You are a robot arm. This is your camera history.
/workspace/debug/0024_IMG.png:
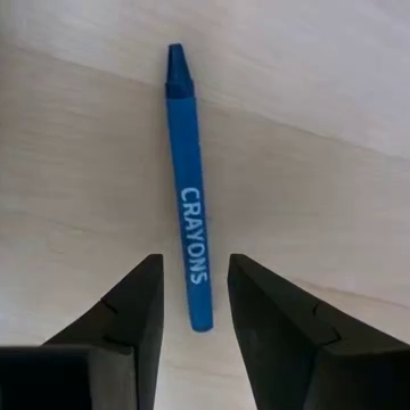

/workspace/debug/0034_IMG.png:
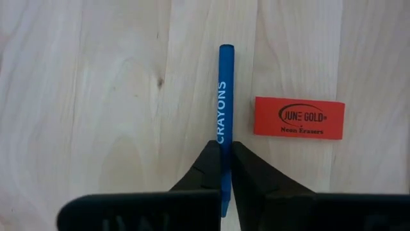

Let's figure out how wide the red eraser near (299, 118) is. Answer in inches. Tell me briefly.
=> Measured across, the red eraser near (299, 118) comes to 0.7 in.
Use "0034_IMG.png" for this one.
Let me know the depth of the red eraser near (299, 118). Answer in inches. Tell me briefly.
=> Seen from the camera, the red eraser near (299, 118) lies at a depth of 3.9 in.
